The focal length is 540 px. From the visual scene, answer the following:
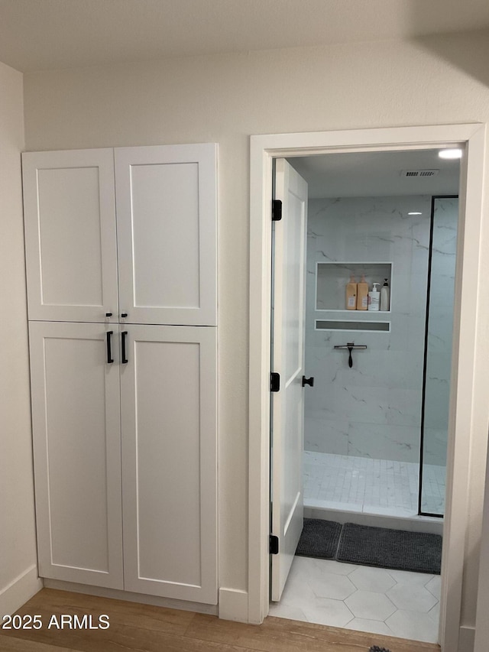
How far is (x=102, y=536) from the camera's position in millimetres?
2604

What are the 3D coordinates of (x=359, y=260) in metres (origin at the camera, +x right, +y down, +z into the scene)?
(0.94, -0.54, 4.45)

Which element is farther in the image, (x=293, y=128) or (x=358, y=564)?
(x=358, y=564)

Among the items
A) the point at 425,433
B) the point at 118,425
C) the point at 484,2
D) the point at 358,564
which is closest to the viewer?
the point at 484,2

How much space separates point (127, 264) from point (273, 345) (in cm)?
75

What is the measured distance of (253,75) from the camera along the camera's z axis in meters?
2.22

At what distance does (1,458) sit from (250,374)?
3.90 ft

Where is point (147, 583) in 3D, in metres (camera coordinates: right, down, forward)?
(-0.45, 1.21, 2.55)

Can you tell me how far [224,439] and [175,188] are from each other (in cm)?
112

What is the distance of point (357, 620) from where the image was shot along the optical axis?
2500 millimetres

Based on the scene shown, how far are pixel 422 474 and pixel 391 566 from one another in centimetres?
81

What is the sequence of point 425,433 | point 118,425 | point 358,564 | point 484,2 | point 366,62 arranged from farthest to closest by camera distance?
point 425,433, point 358,564, point 118,425, point 366,62, point 484,2

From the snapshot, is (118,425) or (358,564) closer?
(118,425)

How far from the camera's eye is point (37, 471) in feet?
8.67

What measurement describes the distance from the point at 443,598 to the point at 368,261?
273cm

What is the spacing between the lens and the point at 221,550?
2.47m

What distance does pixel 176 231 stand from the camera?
235cm

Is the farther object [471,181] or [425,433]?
[425,433]

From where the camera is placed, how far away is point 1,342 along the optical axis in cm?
242

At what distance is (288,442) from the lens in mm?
2766

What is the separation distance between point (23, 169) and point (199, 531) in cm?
184

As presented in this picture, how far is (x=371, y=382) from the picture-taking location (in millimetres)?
4531

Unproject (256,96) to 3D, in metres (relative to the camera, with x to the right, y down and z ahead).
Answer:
(0.05, -0.94, 2.22)
